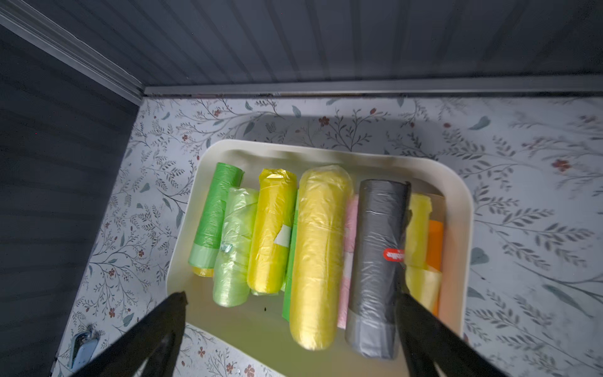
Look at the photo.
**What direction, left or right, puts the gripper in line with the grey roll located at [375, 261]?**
Right

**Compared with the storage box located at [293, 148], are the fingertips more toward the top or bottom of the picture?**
Bottom

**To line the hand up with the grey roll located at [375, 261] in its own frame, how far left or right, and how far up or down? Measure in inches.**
3.0 inches to the right, 2.2 inches down

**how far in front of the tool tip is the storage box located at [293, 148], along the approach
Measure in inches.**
8.9 inches

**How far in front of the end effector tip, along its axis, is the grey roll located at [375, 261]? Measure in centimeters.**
8.2 centimeters

